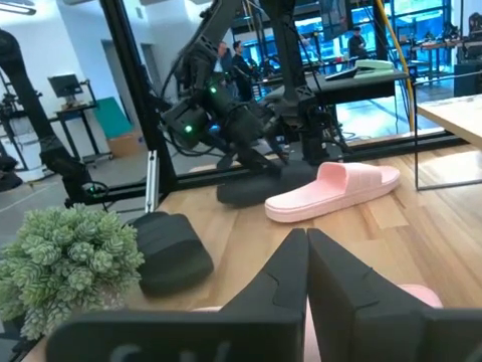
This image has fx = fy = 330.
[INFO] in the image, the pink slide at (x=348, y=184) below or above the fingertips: above
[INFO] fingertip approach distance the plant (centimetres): 17
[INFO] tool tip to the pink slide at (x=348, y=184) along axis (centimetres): 40
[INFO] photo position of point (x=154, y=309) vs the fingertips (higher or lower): lower
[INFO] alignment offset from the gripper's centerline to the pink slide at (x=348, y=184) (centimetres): 10 right, 13 down
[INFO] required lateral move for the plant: left
